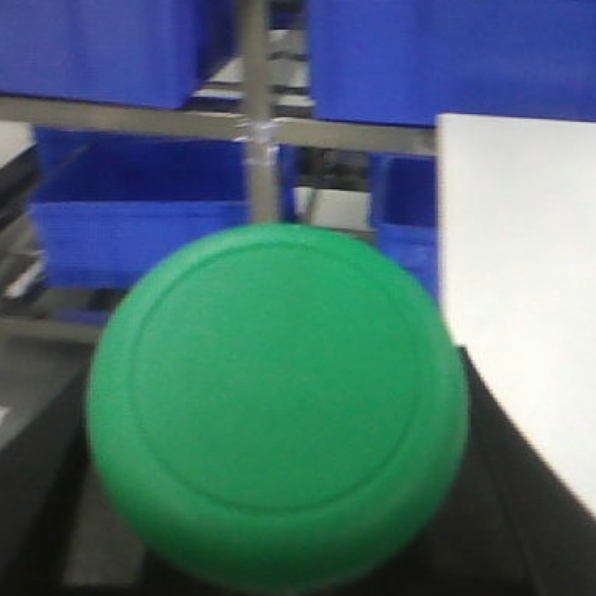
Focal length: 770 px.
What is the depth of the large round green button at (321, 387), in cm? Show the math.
Real size ~ 3.8 cm
Opposite edges: (108, 486), (444, 330)
Apparent size = sqrt((444 - 108)**2 + (486 - 330)**2) = 370 px
Depth = focal length * real size / apparent size = 770 * 3.8 / 370 = 7.9 cm
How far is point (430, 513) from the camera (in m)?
0.074
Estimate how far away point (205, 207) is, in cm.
123.3
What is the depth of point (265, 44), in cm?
89.5
